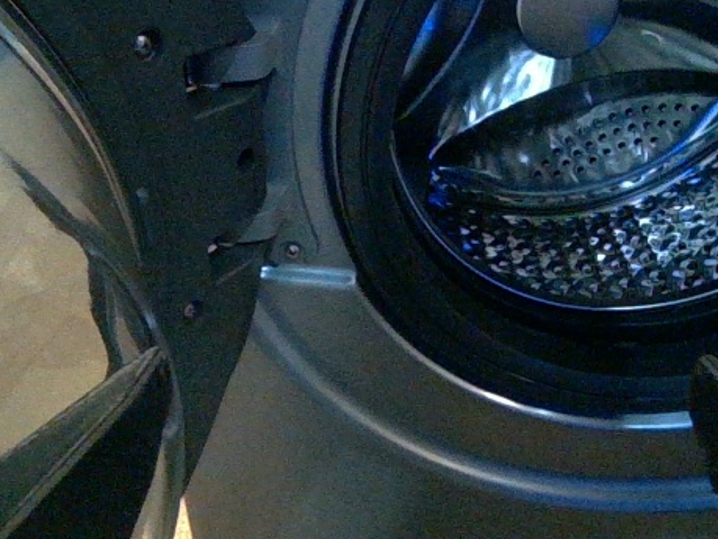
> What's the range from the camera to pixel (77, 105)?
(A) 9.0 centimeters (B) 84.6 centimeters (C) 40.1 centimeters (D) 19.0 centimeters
D
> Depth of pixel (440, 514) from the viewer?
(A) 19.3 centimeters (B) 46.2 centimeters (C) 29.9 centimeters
B
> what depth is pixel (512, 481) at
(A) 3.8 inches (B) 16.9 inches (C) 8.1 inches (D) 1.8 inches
B
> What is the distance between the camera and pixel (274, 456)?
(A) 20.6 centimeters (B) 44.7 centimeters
B
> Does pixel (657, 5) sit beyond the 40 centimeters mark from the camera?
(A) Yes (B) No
A
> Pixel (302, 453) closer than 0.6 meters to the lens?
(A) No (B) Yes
B
